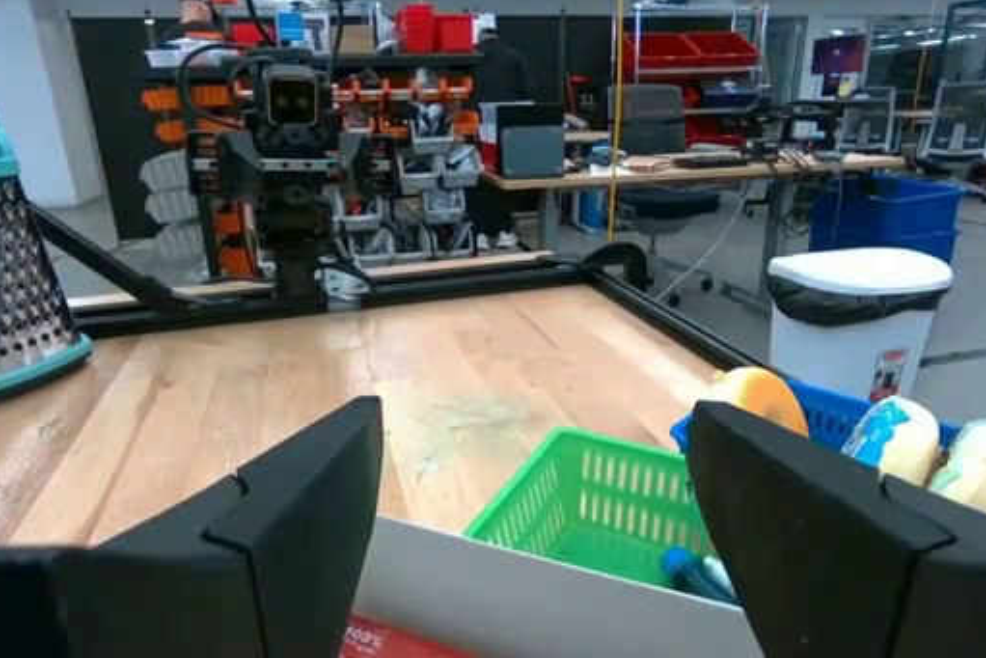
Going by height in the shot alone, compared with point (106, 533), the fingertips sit higher.
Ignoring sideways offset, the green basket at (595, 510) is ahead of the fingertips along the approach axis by 19.3 cm.
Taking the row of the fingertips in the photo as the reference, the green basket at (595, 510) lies below it.
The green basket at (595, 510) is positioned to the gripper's right.
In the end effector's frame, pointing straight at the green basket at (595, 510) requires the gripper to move down.
